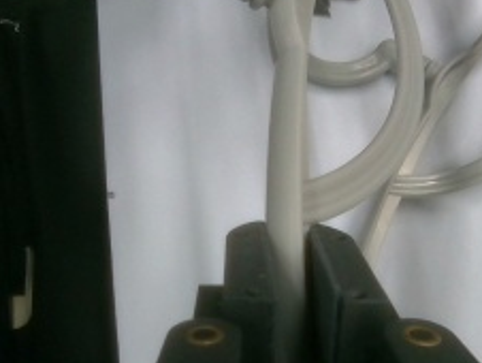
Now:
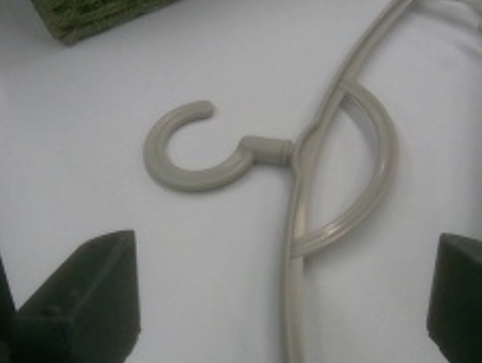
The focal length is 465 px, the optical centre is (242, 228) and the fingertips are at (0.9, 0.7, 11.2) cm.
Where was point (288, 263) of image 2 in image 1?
[386, 196]
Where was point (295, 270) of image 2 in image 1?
[389, 206]
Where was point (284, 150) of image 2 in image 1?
[427, 71]
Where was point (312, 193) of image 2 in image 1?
[437, 129]
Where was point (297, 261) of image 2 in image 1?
[394, 198]
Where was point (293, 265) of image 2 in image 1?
[388, 200]
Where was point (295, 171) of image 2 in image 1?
[430, 99]
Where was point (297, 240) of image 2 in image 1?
[401, 177]
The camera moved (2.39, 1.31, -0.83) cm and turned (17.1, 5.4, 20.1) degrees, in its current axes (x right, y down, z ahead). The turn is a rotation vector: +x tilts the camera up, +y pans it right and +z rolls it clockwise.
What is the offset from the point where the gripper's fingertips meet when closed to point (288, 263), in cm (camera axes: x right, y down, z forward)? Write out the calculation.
Same point in image 1: (386, 196)
Lens distortion: small
Without the rotation = (386, 196) rotated by (-17.1, -5.4, -20.1) degrees = (346, 293)
Parallax in x = 346 - 288 = 58 px
Pixels from centre = 346 - 242 = 104 px
Depth = (focal length * move right - pixels from centre * move ahead) / parallax = (465 * 2.39 - 104 * (-0.83)) / 58 = (1111.35 - (-86.32)) / 58 = 1197.67 / 58 = 20.6 cm
Right of the camera = (x - centre x) * depth / focal length = (288 - 242) * 20.6 / 465 = 2.0 cm
Down from the camera = (y - centre y) * depth / focal length = (263 - 228) * 20.6 / 465 = 1.6 cm
From the fingertips = (right, down, depth) - fingertips = (2.0, 1.6, 20.6) - (0.9, 0.7, 11.2) = (1.1, 0.9, 9.4) cm
Between the fingers? no
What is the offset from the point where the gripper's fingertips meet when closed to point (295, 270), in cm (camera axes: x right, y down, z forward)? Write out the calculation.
Same point in image 1: (389, 206)
Lens distortion: small
Without the rotation = (389, 206) rotated by (-17.1, -5.4, -20.1) degrees = (352, 301)
Parallax in x = 352 - 295 = 57 px
Pixels from centre = 352 - 242 = 110 px
Depth = (focal length * move right - pixels from centre * move ahead) / parallax = (465 * 2.39 - 110 * (-0.83)) / 57 = (1111.35 - (-91.3)) / 57 = 1202.65 / 57 = 21.1 cm
Right of the camera = (x - centre x) * depth / focal length = (295 - 242) * 21.1 / 465 = 2.4 cm
Down from the camera = (y - centre y) * depth / focal length = (270 - 228) * 21.1 / 465 = 1.9 cm
From the fingertips = (right, down, depth) - fingertips = (2.4, 1.9, 21.1) - (0.9, 0.7, 11.2) = (1.5, 1.2, 9.9) cm
Between the fingers? no
